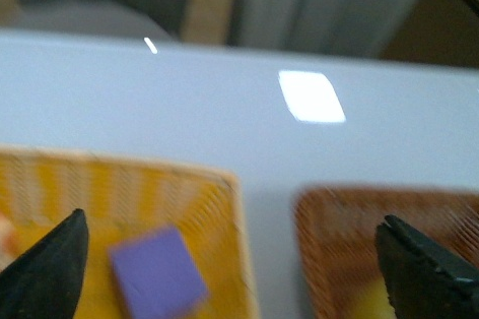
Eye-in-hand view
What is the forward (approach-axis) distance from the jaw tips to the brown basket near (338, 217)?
Still 8.4 inches.

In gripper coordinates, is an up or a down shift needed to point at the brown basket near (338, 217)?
Shift down.

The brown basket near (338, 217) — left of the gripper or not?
No.

